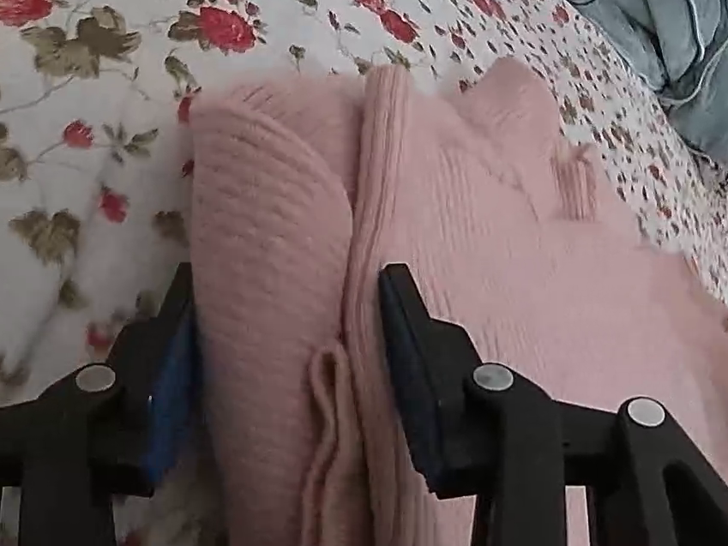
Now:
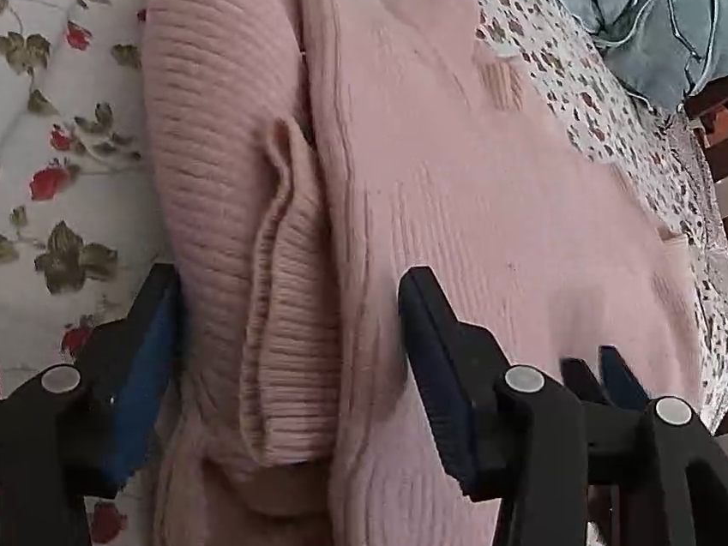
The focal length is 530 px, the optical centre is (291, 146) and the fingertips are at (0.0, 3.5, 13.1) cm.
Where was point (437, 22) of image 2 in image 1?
[511, 127]
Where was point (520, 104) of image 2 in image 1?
[594, 208]
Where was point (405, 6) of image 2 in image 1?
[478, 112]
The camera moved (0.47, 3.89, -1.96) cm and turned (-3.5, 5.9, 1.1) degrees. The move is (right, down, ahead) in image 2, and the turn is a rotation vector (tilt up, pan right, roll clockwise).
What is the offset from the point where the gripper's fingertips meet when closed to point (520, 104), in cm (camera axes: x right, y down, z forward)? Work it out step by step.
Match in image 1: (594, 208)
Lens distortion: too large to triangulate
Depth by eye ≈ 29.1 cm
Right of the camera ≈ 13.4 cm
Down from the camera ≈ -2.5 cm
Offset = (right, down, depth) - fingertips = (13.4, -2.5, 29.1) - (0.0, 3.5, 13.1) = (13.4, -6.0, 16.0) cm
Between the fingers? no
